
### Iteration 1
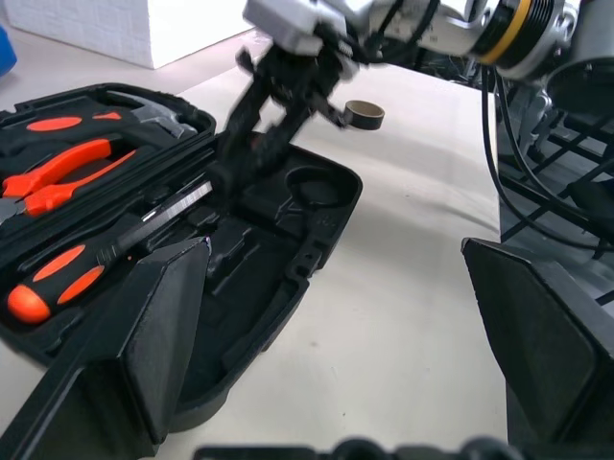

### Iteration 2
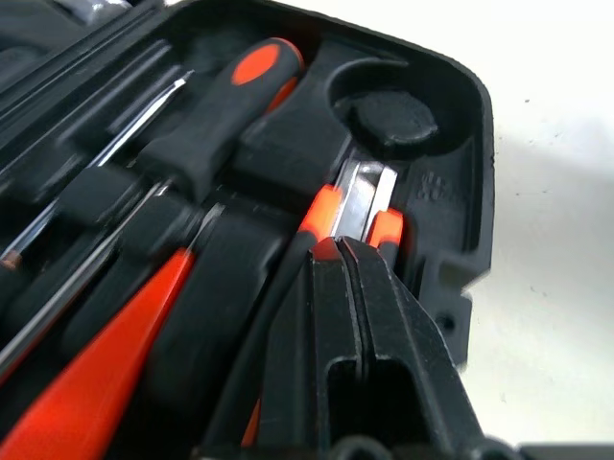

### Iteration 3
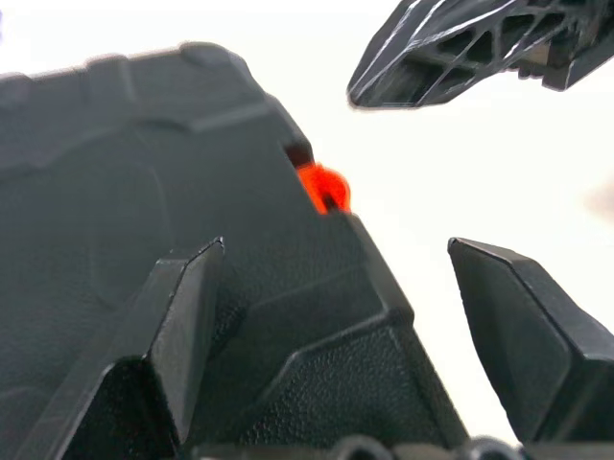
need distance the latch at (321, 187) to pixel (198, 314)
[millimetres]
74 mm.
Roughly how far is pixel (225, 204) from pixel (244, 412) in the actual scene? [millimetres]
68 mm.
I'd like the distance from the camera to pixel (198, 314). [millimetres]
78 mm.
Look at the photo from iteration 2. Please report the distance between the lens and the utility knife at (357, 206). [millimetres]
117 mm.
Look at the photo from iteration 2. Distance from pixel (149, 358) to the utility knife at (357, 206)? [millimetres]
71 mm.
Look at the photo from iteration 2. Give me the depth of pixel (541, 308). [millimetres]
125 mm.
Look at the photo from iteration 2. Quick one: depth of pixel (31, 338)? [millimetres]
89 mm.
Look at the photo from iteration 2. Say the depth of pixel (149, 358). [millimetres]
87 mm.
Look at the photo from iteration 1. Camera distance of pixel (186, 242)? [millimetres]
94 mm.
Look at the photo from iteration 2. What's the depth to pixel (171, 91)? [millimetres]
142 mm.
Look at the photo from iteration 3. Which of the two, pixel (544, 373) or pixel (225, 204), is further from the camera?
Pixel (225, 204).
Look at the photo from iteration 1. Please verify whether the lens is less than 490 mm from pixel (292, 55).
Yes.
